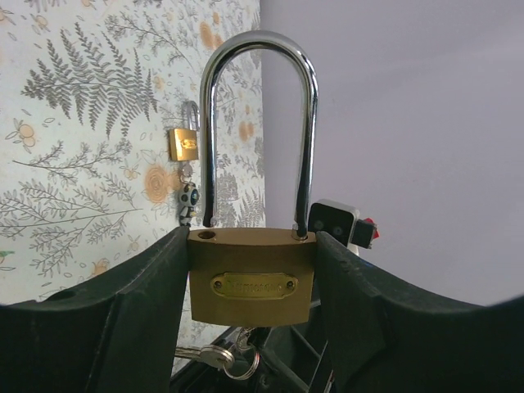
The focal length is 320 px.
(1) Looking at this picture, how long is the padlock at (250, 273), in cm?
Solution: 12.1 centimeters.
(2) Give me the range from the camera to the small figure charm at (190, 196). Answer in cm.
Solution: 40.2 centimeters.
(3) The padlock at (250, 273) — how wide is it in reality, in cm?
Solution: 4.5 centimeters.
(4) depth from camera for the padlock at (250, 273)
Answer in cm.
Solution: 14.3 centimeters.
